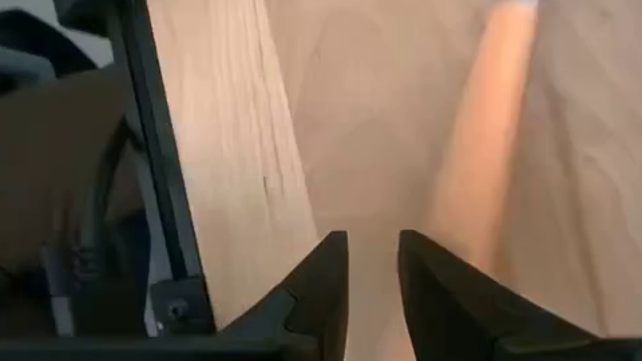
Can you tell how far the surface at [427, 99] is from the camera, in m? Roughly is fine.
0.12

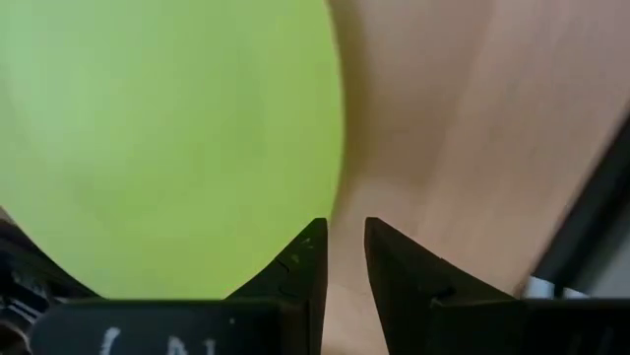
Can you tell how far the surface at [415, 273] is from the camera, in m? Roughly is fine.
0.07

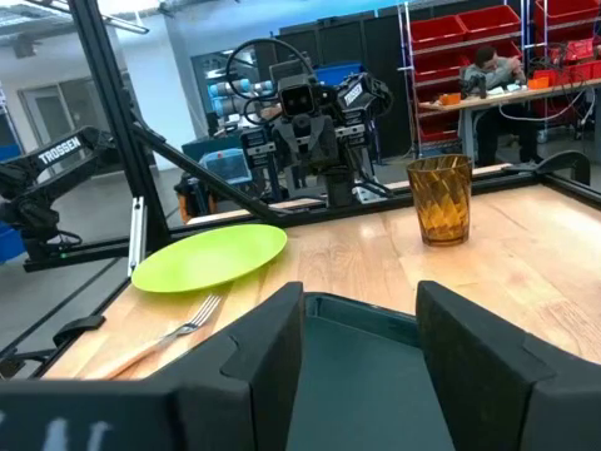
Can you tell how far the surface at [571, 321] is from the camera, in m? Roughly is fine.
0.35

